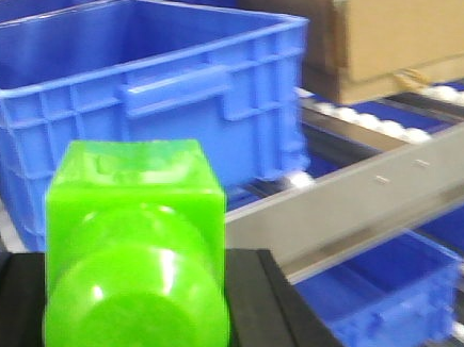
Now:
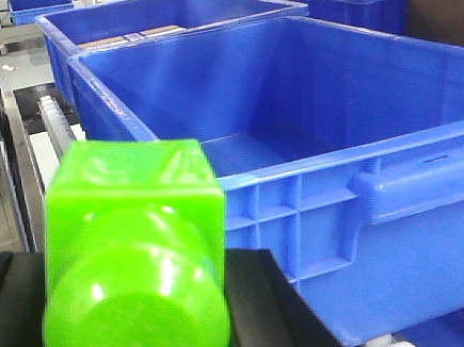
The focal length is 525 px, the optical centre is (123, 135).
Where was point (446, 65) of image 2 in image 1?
[226, 23]
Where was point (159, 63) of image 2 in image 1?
[28, 40]
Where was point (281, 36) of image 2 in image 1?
[131, 15]
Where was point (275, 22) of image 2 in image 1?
[124, 4]
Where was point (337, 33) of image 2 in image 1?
[165, 8]
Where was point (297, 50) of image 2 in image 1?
[143, 25]
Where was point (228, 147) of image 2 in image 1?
hidden
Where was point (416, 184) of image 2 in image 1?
[157, 90]
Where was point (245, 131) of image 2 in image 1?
hidden
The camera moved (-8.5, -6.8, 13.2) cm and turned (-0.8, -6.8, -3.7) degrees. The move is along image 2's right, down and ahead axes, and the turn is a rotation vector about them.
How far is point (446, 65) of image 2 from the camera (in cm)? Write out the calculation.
Match in image 1: (226, 23)
Lens distortion: small
Without the rotation = (226, 23) rotated by (0.8, 6.8, 3.7) degrees = (301, 21)
Parallax in x = 301 - 446 = -145 px
Pixels from centre = 301 - 123 = 178 px
Depth = (focal length * move right - pixels from centre * move ahead) / parallax = (525 * (-8.5) - 178 * 13.2) / (-145) = (-4462.5 - 2349.6) / (-145) = -6812.1 / (-145) = 47.0 cm
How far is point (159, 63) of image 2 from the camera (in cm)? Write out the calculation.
Match in image 1: (28, 40)
Lens distortion: small
Without the rotation = (28, 40) rotated by (0.8, 6.8, 3.7) degrees = (98, 30)
Parallax in x = 98 - 159 = -61 px
Pixels from centre = 98 - 123 = -25 px
Depth = (focal length * move right - pixels from centre * move ahead) / parallax = (525 * (-8.5) - (-25) * 13.2) / (-61) = (-4462.5 - (-330)) / (-61) = -4132.5 / (-61) = 67.7 cm
